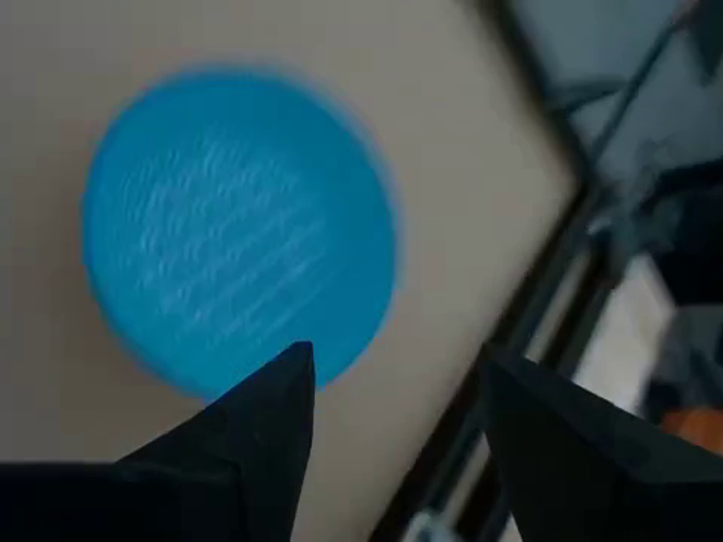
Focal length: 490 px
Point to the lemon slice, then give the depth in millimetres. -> not found
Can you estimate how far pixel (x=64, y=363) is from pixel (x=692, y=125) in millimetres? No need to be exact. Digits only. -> 3148
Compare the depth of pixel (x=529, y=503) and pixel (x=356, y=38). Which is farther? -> pixel (x=356, y=38)
